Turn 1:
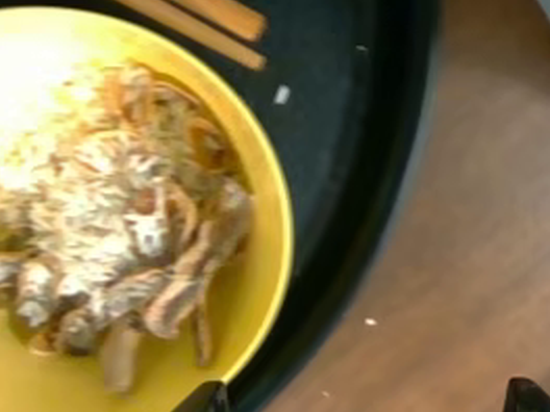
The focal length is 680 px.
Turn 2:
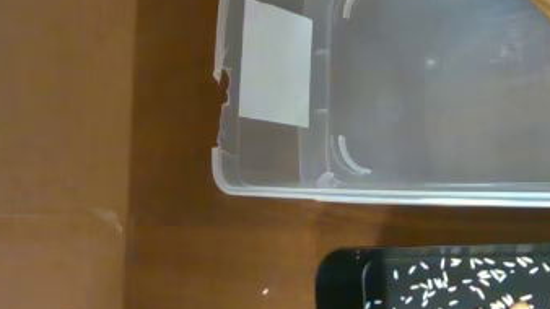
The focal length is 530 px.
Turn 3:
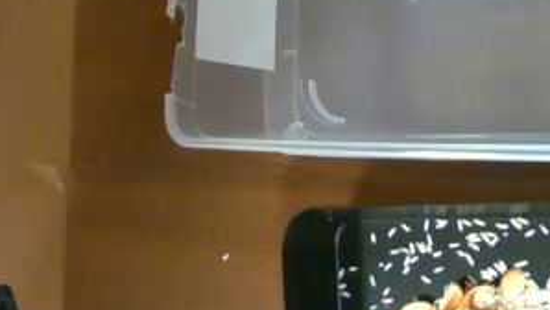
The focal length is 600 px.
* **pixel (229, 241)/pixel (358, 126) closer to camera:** Pixel (358, 126).
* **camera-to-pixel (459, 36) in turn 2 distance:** 12.9 inches.
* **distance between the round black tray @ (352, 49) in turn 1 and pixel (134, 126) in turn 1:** 2.9 inches.
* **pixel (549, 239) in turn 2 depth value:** 11.0 inches.
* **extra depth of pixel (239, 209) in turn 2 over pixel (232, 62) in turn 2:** 5.3 inches.
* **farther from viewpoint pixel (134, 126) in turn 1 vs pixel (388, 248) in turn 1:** Pixel (388, 248) in turn 1.
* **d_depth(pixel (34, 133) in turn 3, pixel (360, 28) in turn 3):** 8.6 inches.
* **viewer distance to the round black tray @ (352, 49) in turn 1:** 8.7 inches.
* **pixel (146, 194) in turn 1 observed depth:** 8.1 inches.
